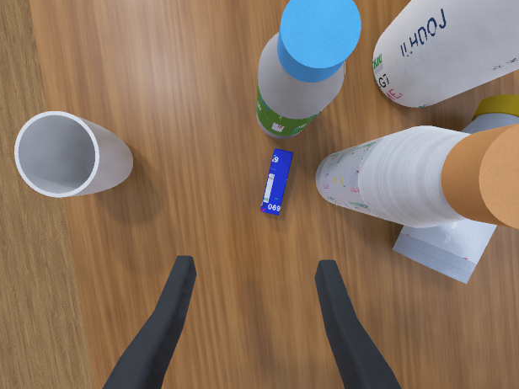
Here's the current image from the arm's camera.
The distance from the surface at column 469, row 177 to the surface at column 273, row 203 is 13.0cm.
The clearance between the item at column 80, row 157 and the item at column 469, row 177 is 15.1cm.
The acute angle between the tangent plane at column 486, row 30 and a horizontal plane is 90 degrees.
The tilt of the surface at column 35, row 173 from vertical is 1 degree.
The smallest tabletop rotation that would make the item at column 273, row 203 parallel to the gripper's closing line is 78 degrees.
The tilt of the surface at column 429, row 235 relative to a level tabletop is 54 degrees.
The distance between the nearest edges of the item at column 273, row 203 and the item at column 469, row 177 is 2.5cm.
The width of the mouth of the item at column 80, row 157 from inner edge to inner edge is 4.9cm.
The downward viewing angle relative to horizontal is 86 degrees.
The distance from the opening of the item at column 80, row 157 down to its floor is 5.1cm.
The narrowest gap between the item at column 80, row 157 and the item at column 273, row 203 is 11.1cm.
